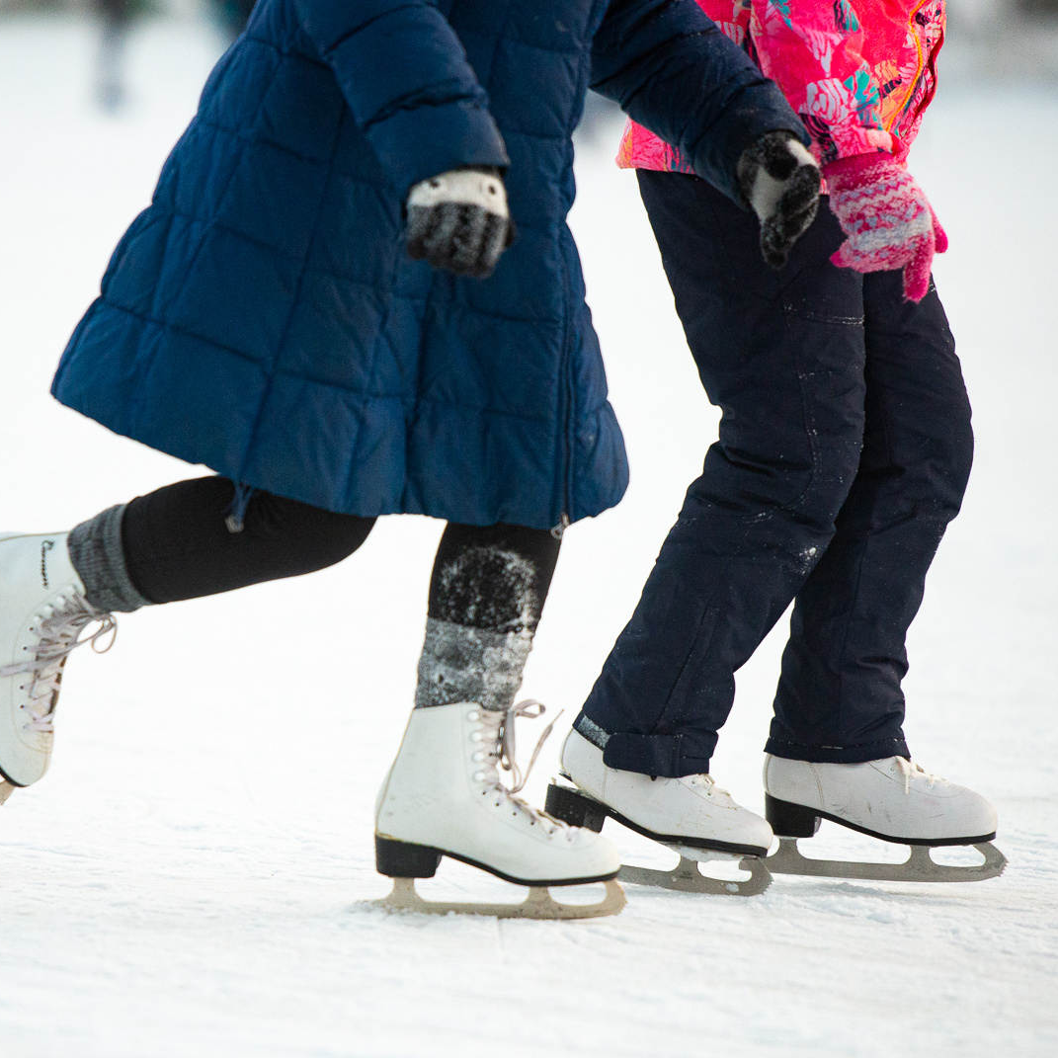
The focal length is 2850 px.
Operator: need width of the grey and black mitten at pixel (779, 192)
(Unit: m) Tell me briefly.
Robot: Looks like 0.08 m.
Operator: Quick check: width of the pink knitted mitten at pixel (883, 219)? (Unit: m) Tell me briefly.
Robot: Probably around 0.12 m.
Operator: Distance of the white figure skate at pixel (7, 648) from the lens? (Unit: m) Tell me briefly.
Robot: About 3.05 m.
